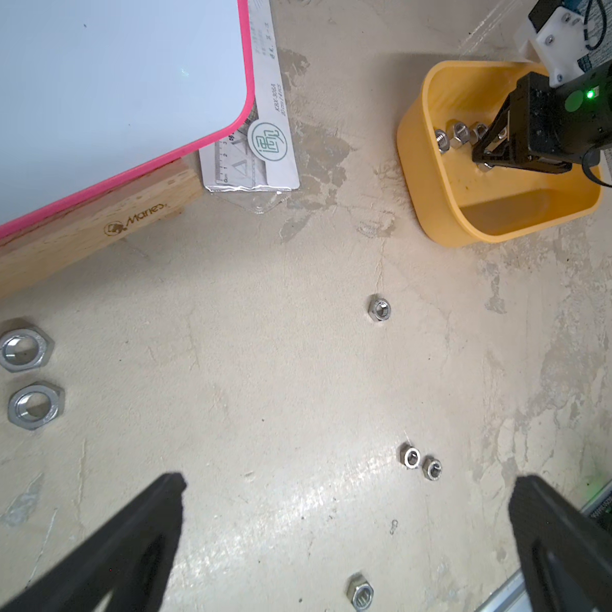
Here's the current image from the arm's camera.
Quick one, camera's view: which side of the end nut located at (33, 402) is farther from the gripper, left or right?
A. right
B. left
B
Suppose two copies of the shallow yellow-orange plastic tray located at (472, 205) slid sideways at the same speed in opposite directions. Which way, right or left, is the one that exits the photo first going?
A. right
B. left
A
